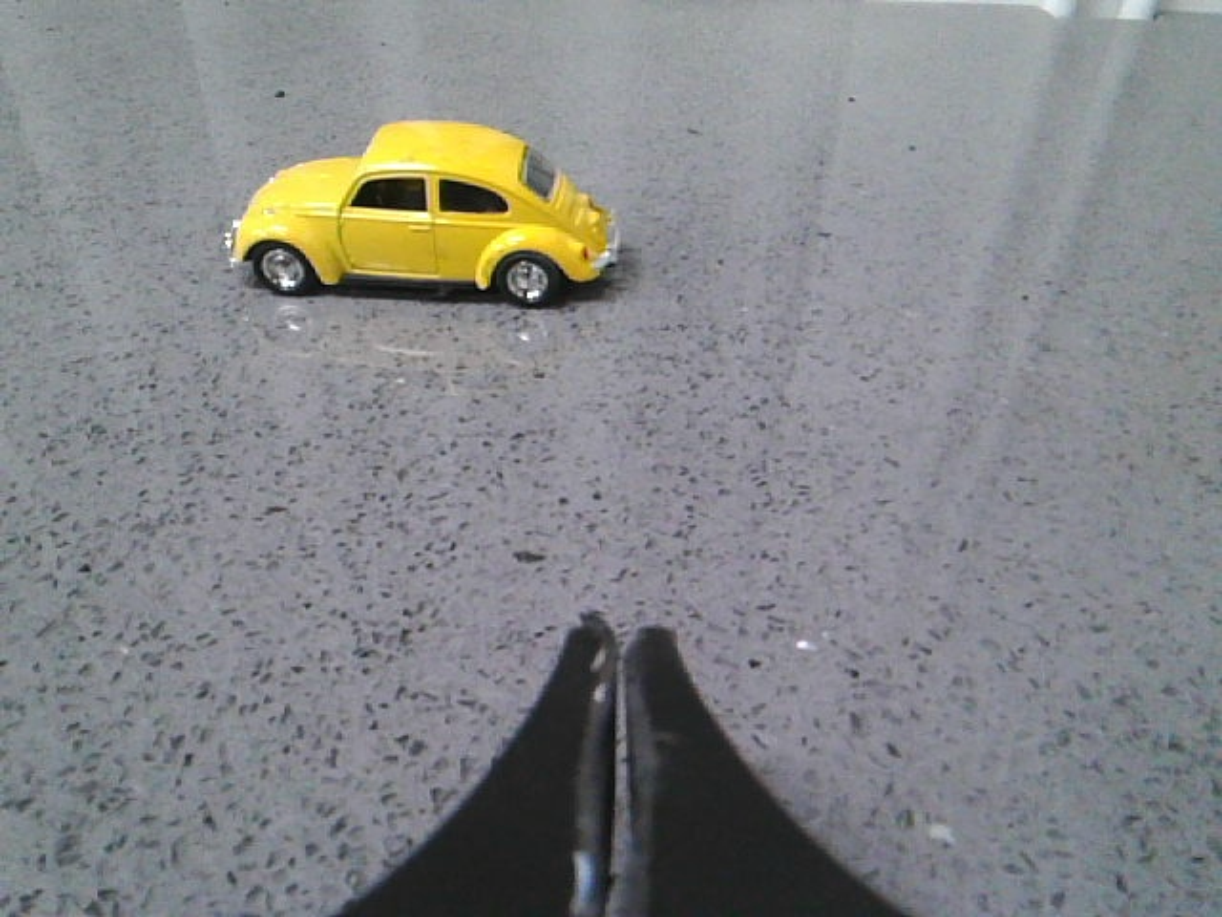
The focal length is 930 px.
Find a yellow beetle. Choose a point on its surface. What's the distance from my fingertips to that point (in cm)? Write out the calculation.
Where the fingertips would meet: at (623, 692), depth ≈ 11.7 cm
Yellow beetle: at (447, 201), depth ≈ 25.6 cm
Ahead = object depth - fingertip depth = 25.6 - 11.7 = 13.9 cm
Right of the fingertips ≈ -4.7 cm
Down from the fingertips ≈ -9.7 cm
Total distance = sqrt(ahead^2 + right^2 + down^2) = sqrt(13.9^2 + (-4.7)^2 + (-9.7)^2) = 17.6 cm
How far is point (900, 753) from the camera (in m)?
0.157
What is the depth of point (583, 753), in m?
0.084
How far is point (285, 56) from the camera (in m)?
0.454
